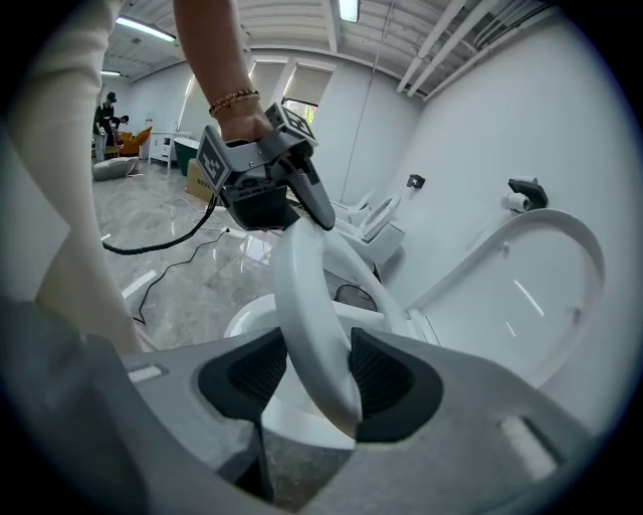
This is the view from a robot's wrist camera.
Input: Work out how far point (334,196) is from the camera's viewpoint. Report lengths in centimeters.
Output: ~249.2 cm
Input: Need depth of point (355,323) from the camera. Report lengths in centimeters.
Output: ~42.0 cm
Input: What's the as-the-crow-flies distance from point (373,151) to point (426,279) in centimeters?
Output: ~215.9 cm
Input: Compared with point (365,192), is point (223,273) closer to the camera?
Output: yes
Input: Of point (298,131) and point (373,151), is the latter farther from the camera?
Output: yes
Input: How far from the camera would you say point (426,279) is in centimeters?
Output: ~81.6 cm
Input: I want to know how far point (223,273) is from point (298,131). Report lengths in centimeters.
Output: ~97.1 cm
